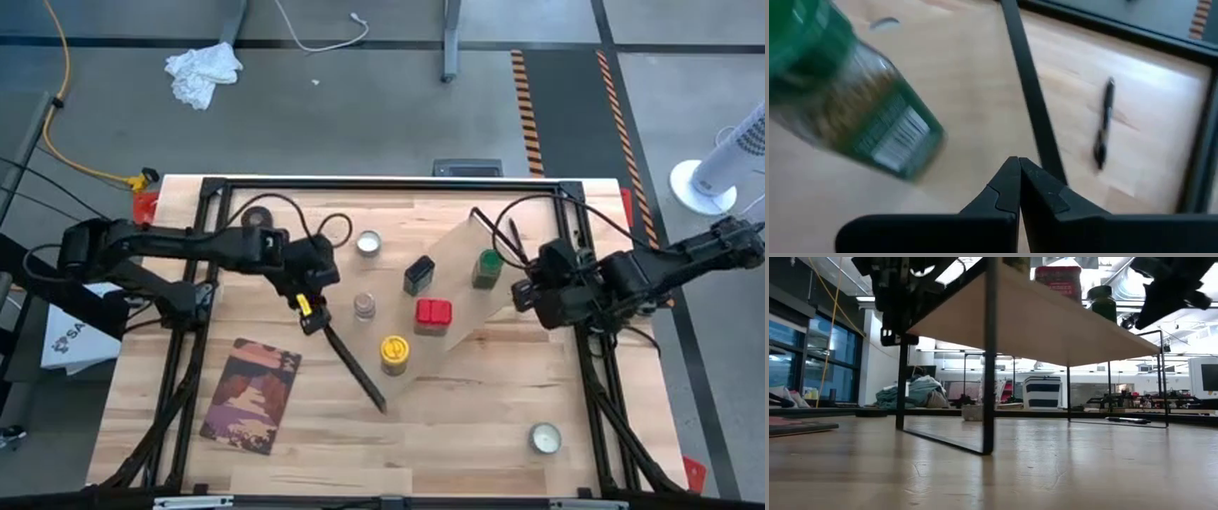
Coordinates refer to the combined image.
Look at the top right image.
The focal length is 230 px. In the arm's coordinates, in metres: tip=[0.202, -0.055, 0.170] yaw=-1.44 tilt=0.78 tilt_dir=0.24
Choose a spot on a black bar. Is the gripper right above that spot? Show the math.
Black bar: at (1032, 94)
Spot straight below the gripper: (1023, 203)
Offset right in the image: about 0.020 m
Offset up in the image: about 0.153 m
Image right, in the arm's axes = (cos(yaw), sin(yaw)) = (cos(-1.44), sin(-1.44)) = (0.130, -0.991)
Image up, in the arm's axes = (-sin(yaw), cos(yaw)) = (0.991, 0.130)
Move = offset right * image right + offset up * image up = 0.020 * (0.130, -0.991) + 0.153 * (0.991, 0.130) = (0.154, 0.000) m
Target = tip + move = (0.202, -0.055) + (0.154, 0.000) = (0.356, -0.055) m
Distance to move = sqrt(0.154^2 + 0.000^2) = 0.154 m
Lined up (within 0.02 m)? 0.154 >= 0.02, so no
